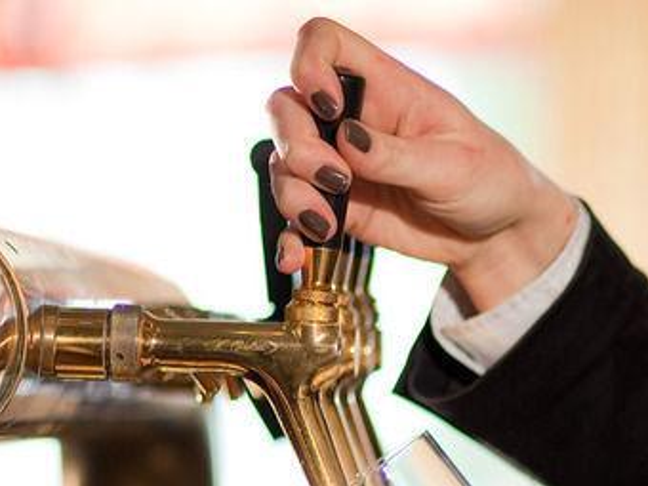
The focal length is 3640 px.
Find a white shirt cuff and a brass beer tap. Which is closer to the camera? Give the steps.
White shirt cuff: pixel (509, 313), depth ≈ 150.2 cm
Brass beer tap: pixel (256, 353), depth ≈ 123.1 cm
Comparison: 123.1 < 150.2
Answer: brass beer tap
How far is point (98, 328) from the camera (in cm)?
123.6
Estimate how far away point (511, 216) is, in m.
1.47
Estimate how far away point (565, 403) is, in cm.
152.9
